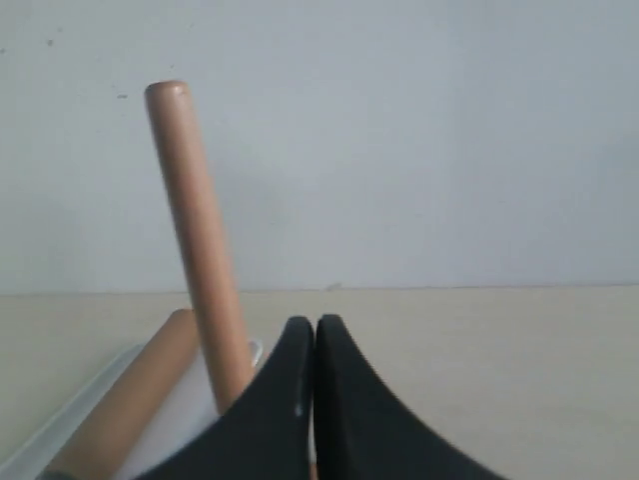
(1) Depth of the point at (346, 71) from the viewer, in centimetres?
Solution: Close to 61.7 centimetres.
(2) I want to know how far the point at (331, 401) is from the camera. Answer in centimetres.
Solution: Roughly 8.3 centimetres from the viewpoint.
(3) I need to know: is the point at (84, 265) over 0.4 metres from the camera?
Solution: yes
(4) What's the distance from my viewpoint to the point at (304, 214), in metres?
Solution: Looks like 0.704 metres.
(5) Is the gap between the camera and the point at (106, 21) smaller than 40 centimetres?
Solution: no
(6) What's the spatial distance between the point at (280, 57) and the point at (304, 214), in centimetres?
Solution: It comes to 21.4 centimetres.
